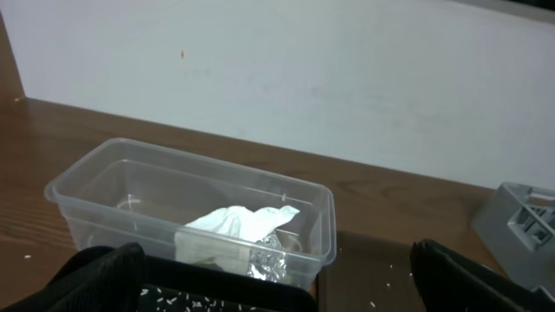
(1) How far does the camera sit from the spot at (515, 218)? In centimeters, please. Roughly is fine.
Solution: The camera is 47 cm from the spot at (515, 218).
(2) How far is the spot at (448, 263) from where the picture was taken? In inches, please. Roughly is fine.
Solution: The depth is 3 in.
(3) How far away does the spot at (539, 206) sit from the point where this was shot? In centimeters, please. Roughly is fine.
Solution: Looks like 54 cm.
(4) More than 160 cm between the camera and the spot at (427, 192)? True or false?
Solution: False.
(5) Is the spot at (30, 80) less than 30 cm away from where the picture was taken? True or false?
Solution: False.
